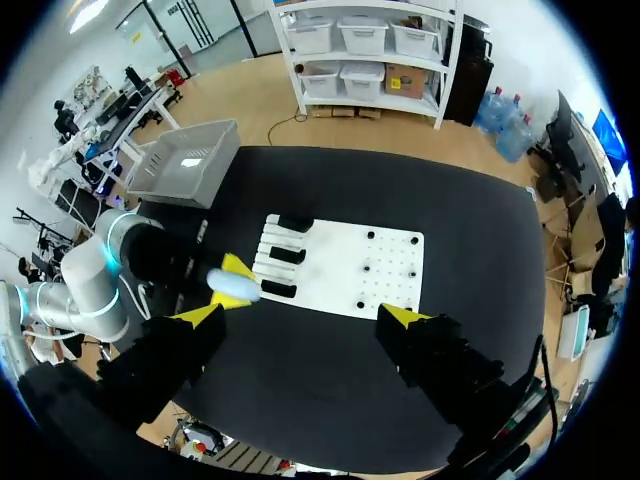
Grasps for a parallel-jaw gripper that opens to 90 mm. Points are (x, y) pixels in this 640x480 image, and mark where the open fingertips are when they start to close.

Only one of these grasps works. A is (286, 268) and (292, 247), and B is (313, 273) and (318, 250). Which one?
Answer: A

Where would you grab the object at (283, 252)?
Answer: [[287, 268], [292, 246]]

